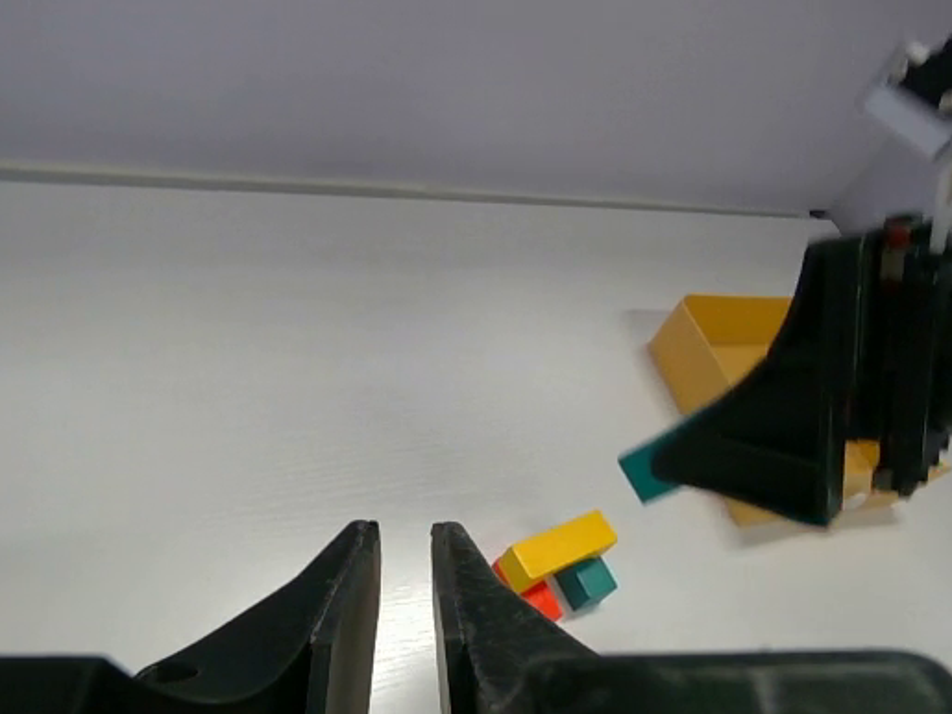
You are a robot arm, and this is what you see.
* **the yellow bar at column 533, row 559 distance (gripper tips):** 30.2 centimetres
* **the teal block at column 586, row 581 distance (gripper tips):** 34.5 centimetres
